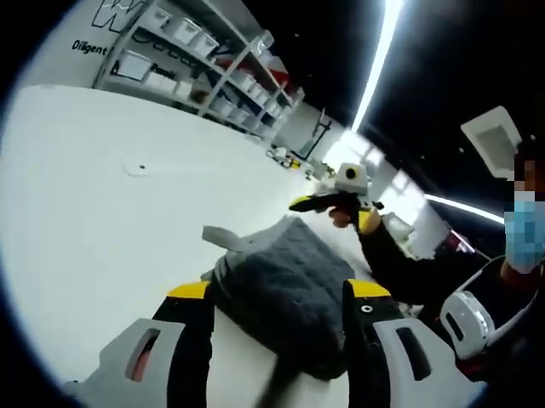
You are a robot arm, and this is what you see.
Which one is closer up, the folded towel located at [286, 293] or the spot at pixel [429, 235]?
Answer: the folded towel located at [286, 293]
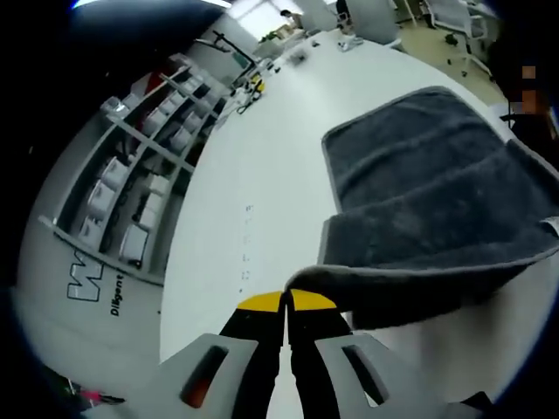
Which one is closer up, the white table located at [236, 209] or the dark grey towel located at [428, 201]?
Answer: the dark grey towel
